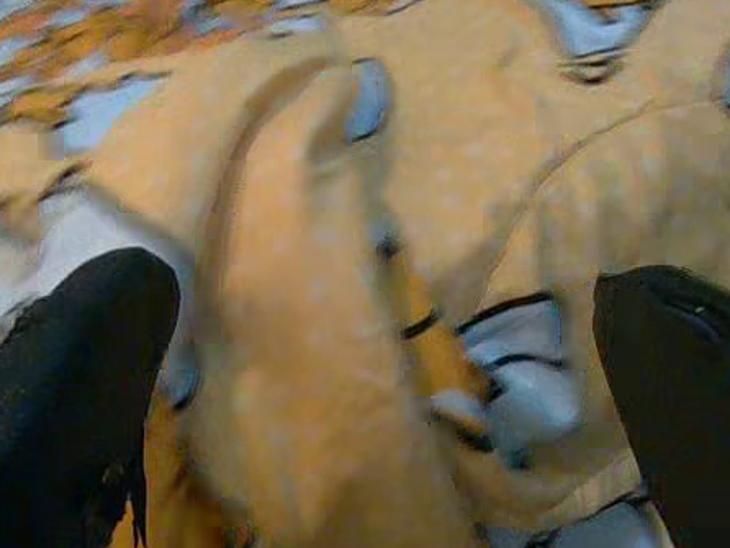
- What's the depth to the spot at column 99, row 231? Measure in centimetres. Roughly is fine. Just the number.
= 34
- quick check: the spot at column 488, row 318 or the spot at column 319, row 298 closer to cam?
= spot at column 319, row 298
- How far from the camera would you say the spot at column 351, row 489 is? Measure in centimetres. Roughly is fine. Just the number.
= 35
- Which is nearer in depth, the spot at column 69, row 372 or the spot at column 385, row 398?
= spot at column 69, row 372
